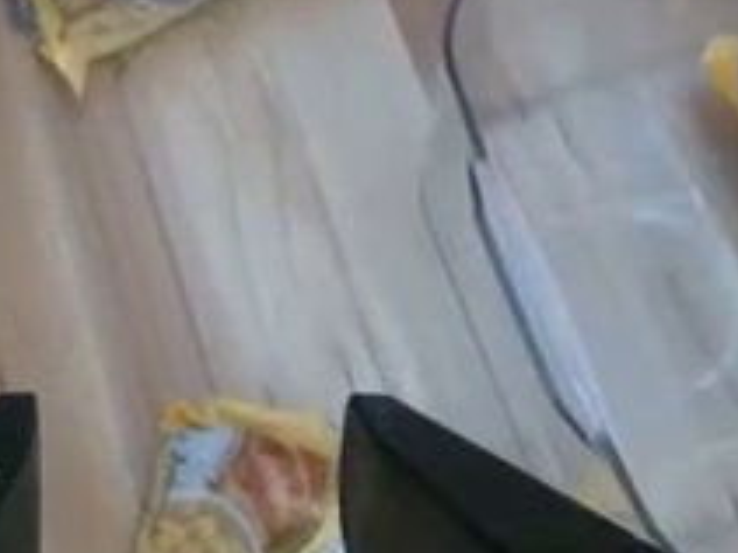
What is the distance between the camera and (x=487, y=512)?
0.274ft

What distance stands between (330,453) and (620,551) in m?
0.26

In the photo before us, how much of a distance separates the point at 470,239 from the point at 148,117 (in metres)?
0.12

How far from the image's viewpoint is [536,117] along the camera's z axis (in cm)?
40.7

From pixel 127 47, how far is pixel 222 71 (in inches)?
1.36

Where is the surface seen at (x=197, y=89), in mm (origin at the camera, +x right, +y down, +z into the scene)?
(-60, -66, 394)

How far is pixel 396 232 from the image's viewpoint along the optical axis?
1.284 ft

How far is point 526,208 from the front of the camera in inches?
15.70

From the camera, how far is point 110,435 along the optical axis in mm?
362

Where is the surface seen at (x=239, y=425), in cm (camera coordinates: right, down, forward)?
(-3.9, 4.4, 33.7)

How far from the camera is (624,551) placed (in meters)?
0.08

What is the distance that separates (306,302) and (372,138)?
2.44 inches

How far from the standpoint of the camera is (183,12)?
39.9 cm

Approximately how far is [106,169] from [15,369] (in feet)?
0.25

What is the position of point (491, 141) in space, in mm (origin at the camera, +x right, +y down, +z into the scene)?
(38, -46, 403)

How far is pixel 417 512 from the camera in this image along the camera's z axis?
0.290 feet

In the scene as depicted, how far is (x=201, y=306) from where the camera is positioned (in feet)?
1.24

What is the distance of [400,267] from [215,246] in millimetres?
61
